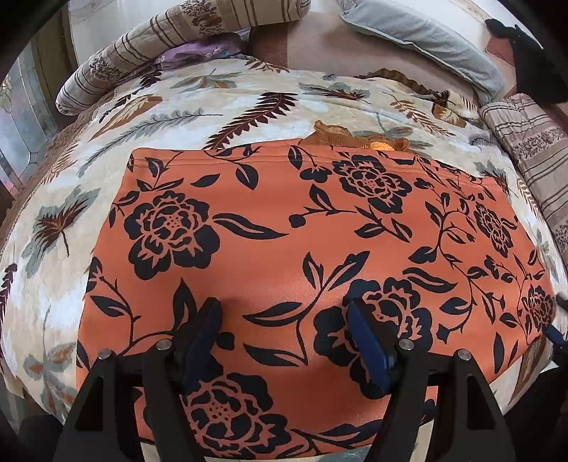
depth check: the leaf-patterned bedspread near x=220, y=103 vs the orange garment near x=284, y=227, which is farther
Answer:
The leaf-patterned bedspread.
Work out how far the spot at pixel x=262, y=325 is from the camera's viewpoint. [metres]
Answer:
~0.114 metres.
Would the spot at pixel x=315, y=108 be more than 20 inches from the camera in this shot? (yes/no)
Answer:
No.
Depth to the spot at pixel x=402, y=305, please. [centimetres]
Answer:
~12.1 centimetres.
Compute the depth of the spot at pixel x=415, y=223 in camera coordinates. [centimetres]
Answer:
~15.4 centimetres.
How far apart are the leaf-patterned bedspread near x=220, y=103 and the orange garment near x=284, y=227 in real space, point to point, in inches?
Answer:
~11.1 inches.
